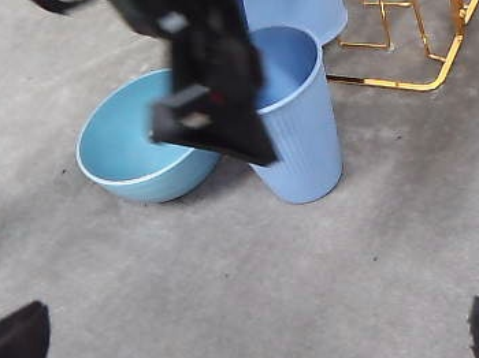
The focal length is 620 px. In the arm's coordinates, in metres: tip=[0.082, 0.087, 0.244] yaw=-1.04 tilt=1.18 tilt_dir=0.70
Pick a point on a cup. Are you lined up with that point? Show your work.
Cup: pixel (304, 138)
Spot straight below the gripper: below the picture
Error right in the picture ≈ -0.032 m
Error up in the picture ≈ 0.222 m
Picture right, in the arm's axes = (cos(yaw), sin(yaw)) = (cos(-1.04), sin(-1.04)) = (0.506, -0.862)
Picture up, in the arm's axes = (-sin(yaw), cos(yaw)) = (0.862, 0.506)
Move = error right × picture right + error up × picture up = -0.032 × (0.506, -0.862) + 0.222 × (0.862, 0.506) = (0.175, 0.140) m
New position = tip + move = (0.082, 0.087) + (0.175, 0.140) = (0.257, 0.227) m
Distance to move = √(0.175² + 0.140²) = 0.224 m
Lined up (within 0.02 m)? 0.224 ≥ 0.02, so no
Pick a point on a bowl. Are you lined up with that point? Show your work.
Bowl: pixel (133, 153)
Spot straight below the gripper: below the picture
Error right in the picture ≈ -0.191 m
Error up in the picture ≈ 0.306 m
Picture right, in the arm's axes = (cos(yaw), sin(yaw)) = (cos(-1.04), sin(-1.04)) = (0.506, -0.862)
Picture up, in the arm's axes = (-sin(yaw), cos(yaw)) = (0.862, 0.506)
Move = error right × picture right + error up × picture up = -0.191 × (0.506, -0.862) + 0.306 × (0.862, 0.506) = (0.167, 0.319) m
New position = tip + move = (0.082, 0.087) + (0.167, 0.319) = (0.249, 0.406) m
Distance to move = √(0.167² + 0.319²) = 0.360 m
Lined up (within 0.02 m)? 0.360 ≥ 0.02, so no
